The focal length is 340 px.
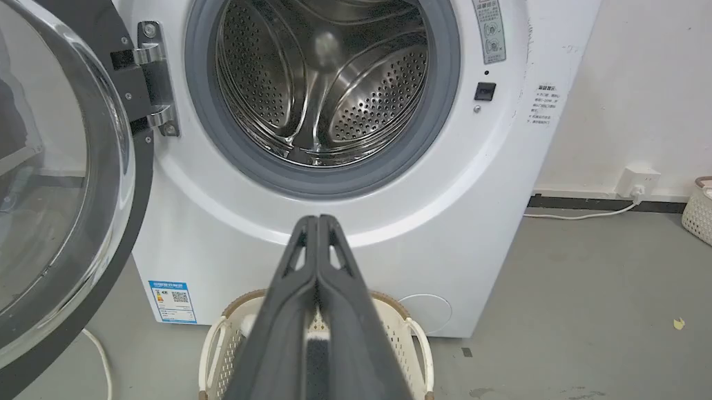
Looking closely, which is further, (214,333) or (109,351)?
(109,351)

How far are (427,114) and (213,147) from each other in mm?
294

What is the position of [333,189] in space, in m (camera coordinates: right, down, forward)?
(-0.034, -0.015, 0.499)

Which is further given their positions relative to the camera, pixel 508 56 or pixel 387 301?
pixel 387 301

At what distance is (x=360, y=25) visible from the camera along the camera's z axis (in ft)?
2.10

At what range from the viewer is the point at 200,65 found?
40.1 centimetres

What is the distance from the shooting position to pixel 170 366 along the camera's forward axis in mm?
570

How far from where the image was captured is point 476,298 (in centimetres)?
59.7

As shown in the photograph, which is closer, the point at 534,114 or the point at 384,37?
the point at 534,114

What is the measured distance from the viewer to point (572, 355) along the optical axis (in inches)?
26.64

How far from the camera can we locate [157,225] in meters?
0.50

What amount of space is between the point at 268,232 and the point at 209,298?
18.7cm

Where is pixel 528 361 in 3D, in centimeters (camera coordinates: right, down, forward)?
(33.0, 31.1, 65.8)

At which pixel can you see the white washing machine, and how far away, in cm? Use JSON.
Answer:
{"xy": [385, 229], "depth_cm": 52.6}

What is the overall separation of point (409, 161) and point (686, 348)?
0.75 meters

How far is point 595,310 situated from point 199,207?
868 millimetres

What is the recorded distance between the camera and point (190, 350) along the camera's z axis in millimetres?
602

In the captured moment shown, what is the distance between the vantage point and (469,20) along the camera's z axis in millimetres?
393
